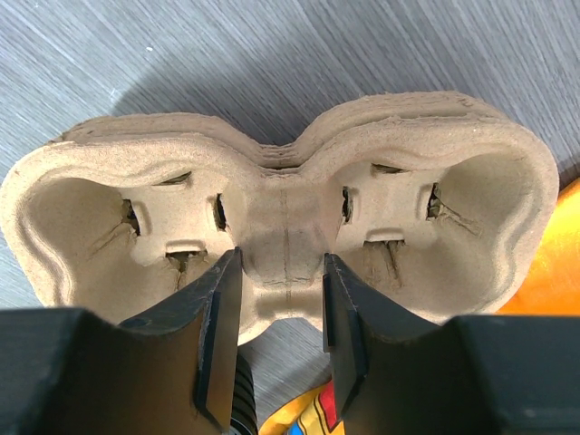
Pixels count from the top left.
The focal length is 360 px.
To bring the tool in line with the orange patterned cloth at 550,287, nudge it right.
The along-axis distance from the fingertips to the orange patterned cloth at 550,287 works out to 3cm.
